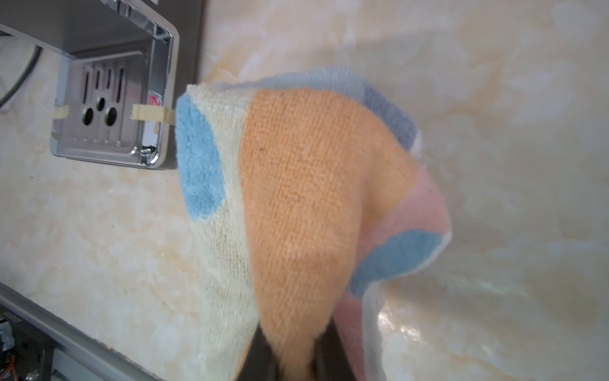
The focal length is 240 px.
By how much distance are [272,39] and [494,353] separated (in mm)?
242

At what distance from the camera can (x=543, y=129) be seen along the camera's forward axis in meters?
0.134

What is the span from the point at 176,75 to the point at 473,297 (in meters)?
0.255

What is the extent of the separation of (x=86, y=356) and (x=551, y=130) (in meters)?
0.449

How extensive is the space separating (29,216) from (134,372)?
261 millimetres

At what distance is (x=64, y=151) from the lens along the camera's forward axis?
23.3 cm

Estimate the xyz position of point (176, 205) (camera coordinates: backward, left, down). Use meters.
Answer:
(-0.222, 0.122, 0.012)

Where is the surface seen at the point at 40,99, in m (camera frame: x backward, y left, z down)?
(-0.307, 0.372, -0.119)

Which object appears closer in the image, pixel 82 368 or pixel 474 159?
pixel 474 159

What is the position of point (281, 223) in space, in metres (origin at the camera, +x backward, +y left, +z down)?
(-0.068, 0.007, 0.008)

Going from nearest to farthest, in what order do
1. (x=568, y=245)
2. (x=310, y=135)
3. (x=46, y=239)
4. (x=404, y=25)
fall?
(x=310, y=135) → (x=568, y=245) → (x=404, y=25) → (x=46, y=239)

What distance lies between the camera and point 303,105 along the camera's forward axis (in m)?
0.065

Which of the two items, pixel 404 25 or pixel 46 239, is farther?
pixel 46 239

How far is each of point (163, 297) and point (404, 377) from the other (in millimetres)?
210

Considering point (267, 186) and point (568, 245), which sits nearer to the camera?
point (267, 186)

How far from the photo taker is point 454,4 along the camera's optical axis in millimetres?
146

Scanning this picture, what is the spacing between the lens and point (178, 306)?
0.729 feet

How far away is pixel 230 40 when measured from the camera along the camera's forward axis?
20.0 centimetres

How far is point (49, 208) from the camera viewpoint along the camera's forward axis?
0.976 feet

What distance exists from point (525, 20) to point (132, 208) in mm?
342

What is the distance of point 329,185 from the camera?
6.6 centimetres

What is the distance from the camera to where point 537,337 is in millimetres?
137

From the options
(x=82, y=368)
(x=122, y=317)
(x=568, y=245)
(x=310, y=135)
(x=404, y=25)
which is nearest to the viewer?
(x=310, y=135)
